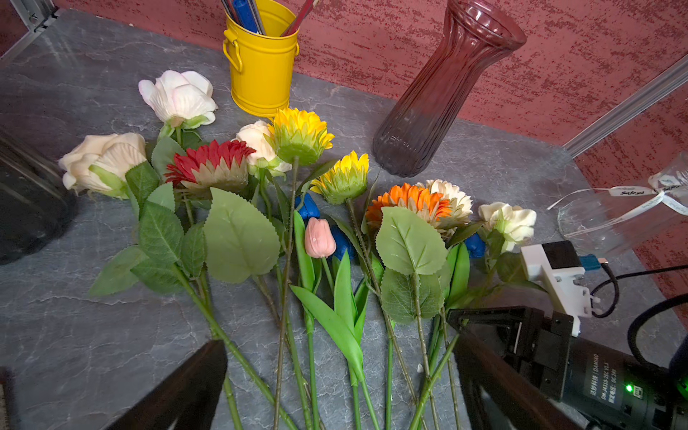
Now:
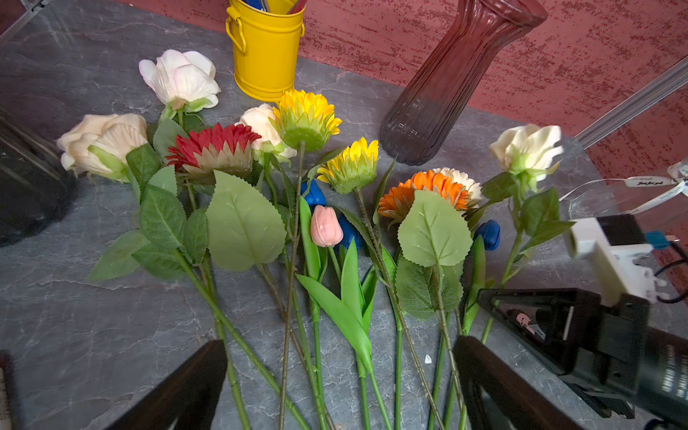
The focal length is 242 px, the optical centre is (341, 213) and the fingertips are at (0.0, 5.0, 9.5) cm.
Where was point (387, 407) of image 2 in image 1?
[379, 417]
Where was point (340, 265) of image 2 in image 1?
[333, 276]
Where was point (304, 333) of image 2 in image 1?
[297, 344]
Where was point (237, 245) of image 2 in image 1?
[233, 257]
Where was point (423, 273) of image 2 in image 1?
[408, 279]
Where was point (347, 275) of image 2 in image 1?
[339, 286]
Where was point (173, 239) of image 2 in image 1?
[171, 254]
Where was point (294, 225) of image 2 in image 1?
[288, 238]
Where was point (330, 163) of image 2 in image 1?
[322, 176]
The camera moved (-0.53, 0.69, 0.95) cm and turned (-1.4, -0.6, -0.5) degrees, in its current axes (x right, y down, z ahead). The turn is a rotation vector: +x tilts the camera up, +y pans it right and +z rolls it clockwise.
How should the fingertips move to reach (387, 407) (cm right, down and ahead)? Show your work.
In image 1: (379, 417)
Lens distortion: small
Corrected for the turn = (379, 417) rotated by (1.4, 0.6, 0.5) degrees = (379, 408)
Shift in x = 379 - 387 = -8 px, too small to triangulate
Depth by eye ≈ 23.6 cm
Right of the camera ≈ 4.5 cm
Down from the camera ≈ 17.8 cm
Offset = (right, down, depth) - fingertips = (4.5, 17.8, 23.6) - (0.0, 5.0, 9.5) = (4.5, 12.8, 14.1) cm
Would the fingertips close on that exact spot? no
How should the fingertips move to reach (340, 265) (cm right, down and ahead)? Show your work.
In image 1: (333, 276)
Lens distortion: small
Corrected for the turn = (333, 276) rotated by (1.4, 0.6, 0.5) degrees = (335, 270)
Shift in x = 335 - 340 = -5 px, too small to triangulate
Depth by eye ≈ 27.4 cm
Right of the camera ≈ -0.1 cm
Down from the camera ≈ 5.6 cm
Offset = (right, down, depth) - fingertips = (-0.1, 5.6, 27.4) - (0.0, 5.0, 9.5) = (-0.1, 0.6, 17.9) cm
Would the fingertips close on that exact spot? no
